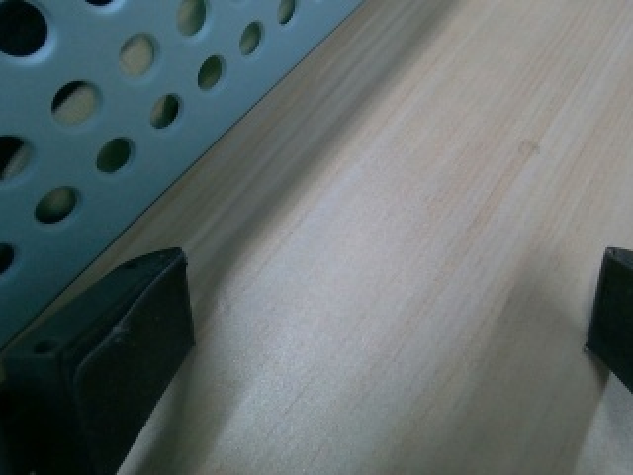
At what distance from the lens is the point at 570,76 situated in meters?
0.131

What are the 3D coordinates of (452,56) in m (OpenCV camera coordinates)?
(0.044, -0.059, 0.137)

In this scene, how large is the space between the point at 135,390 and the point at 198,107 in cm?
6.8

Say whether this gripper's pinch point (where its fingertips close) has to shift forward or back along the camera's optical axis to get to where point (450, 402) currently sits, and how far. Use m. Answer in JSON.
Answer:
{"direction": "back", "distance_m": 0.023}

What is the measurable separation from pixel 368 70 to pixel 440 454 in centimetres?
11.0

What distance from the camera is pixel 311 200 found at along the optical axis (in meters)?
0.114

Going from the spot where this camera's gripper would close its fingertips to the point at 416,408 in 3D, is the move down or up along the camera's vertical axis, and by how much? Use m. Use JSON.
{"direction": "down", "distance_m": 0.029}

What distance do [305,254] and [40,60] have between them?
64mm

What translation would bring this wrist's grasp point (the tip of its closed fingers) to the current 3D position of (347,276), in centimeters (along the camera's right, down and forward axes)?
(-1.1, 0.2, -0.8)

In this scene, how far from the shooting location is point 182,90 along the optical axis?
0.100 meters

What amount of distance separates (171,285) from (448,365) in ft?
0.198

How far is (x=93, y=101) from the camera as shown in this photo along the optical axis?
84mm

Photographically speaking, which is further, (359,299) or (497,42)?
(497,42)

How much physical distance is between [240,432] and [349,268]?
4.3 cm

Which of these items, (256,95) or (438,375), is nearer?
(438,375)

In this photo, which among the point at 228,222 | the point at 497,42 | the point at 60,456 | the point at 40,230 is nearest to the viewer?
the point at 60,456

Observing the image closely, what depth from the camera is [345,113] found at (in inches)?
5.02

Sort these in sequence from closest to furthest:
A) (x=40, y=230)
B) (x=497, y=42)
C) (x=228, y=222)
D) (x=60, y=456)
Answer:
(x=60, y=456), (x=40, y=230), (x=228, y=222), (x=497, y=42)

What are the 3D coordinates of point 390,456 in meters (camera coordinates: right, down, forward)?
(0.015, 0.044, 0.086)

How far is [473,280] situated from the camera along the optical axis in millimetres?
102

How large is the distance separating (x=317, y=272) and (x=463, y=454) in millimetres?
51

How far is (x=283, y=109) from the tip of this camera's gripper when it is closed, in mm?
56

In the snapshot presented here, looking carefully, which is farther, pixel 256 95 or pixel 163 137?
pixel 256 95

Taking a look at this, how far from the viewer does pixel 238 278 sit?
10.5 centimetres

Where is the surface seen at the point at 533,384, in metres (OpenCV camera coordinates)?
(0.047, 0.032, 0.090)

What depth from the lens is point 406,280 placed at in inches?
4.05

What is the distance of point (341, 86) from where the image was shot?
133mm
